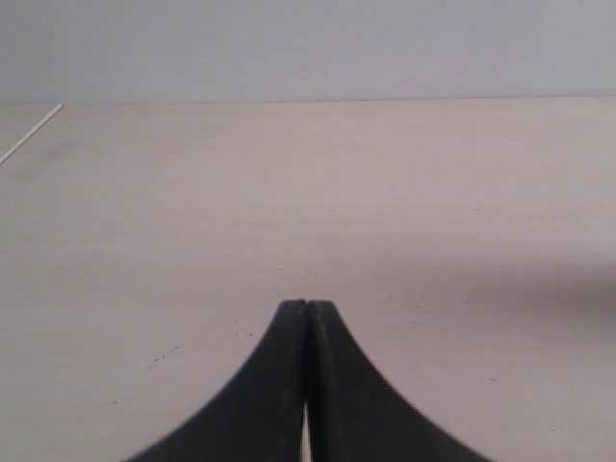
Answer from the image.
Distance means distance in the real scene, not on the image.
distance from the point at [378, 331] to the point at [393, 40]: 16.4 inches.
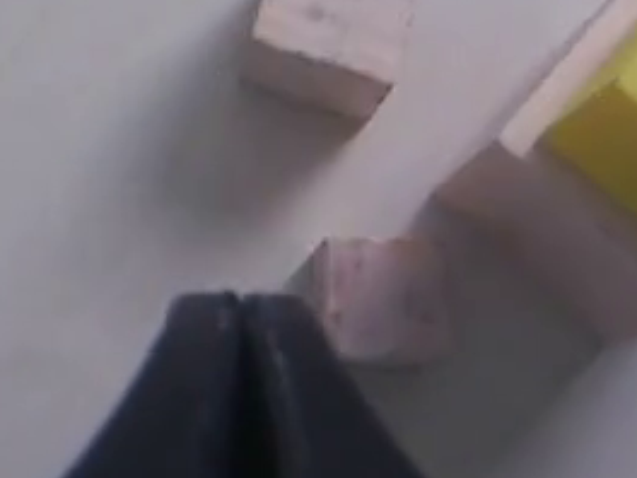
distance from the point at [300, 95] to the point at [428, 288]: 3.4 inches.
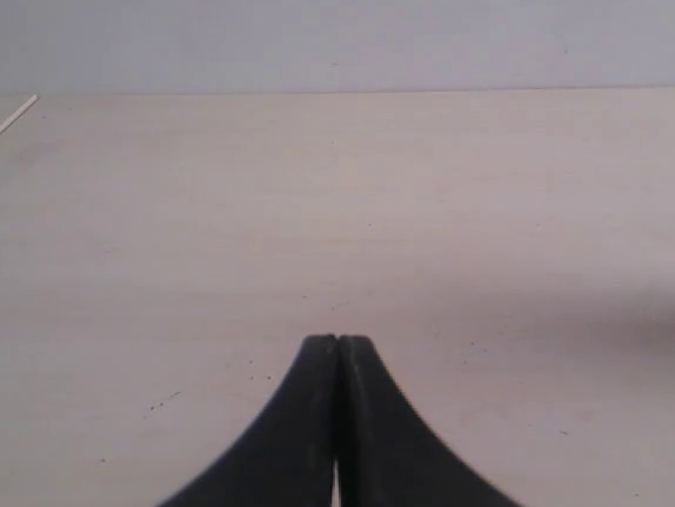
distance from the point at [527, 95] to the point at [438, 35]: 4.7 inches.
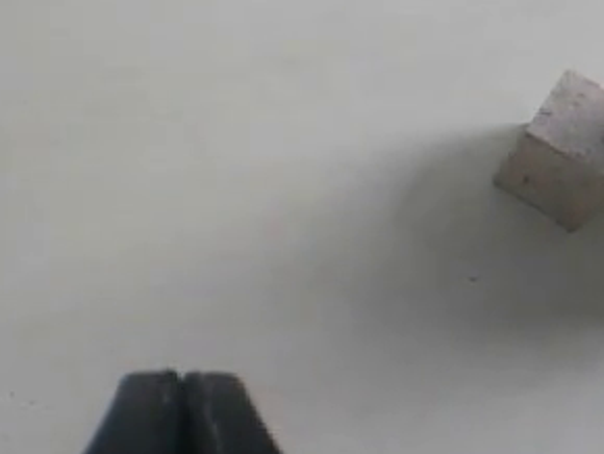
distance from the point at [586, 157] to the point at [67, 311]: 8.1 inches.
